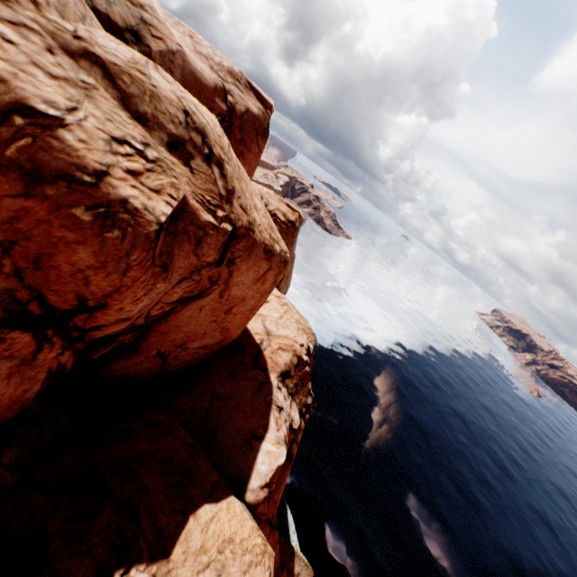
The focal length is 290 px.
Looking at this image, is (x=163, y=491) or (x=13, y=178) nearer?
(x=13, y=178)

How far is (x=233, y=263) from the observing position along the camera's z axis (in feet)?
43.4

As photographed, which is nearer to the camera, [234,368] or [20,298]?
[20,298]

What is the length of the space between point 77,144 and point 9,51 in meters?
2.02

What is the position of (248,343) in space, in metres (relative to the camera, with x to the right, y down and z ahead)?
(-2.87, 3.90, 20.62)

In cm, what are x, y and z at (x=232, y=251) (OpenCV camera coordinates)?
(-248, -161, 1269)

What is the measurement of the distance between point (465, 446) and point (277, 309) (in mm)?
56581

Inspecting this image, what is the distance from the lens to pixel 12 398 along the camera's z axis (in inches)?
287

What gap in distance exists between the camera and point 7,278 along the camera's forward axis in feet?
20.4

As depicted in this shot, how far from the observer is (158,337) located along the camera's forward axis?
1320cm

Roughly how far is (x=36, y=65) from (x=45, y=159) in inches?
91.2

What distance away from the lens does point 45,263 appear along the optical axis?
6340 mm

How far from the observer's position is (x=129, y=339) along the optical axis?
40.1 feet

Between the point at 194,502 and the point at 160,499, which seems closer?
the point at 160,499

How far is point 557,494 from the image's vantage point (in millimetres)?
63281

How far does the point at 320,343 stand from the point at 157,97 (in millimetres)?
50521

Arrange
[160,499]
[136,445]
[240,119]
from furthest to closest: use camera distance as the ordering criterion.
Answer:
1. [240,119]
2. [136,445]
3. [160,499]

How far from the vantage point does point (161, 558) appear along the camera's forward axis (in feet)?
28.7

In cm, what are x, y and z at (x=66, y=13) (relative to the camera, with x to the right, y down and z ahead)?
(-600, -744, 779)

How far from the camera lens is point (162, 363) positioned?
1477 cm

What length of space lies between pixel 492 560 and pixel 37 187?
2345 inches

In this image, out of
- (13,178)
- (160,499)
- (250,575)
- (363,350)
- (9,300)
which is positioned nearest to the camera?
(13,178)

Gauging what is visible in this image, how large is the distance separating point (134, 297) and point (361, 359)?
189ft
